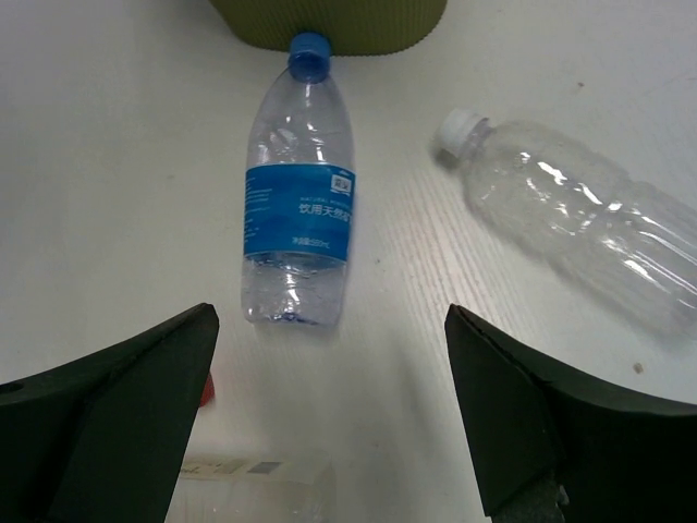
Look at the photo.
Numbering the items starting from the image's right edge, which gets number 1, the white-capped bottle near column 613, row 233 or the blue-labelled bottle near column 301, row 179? The white-capped bottle.
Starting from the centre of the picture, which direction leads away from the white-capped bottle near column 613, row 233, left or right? Left.
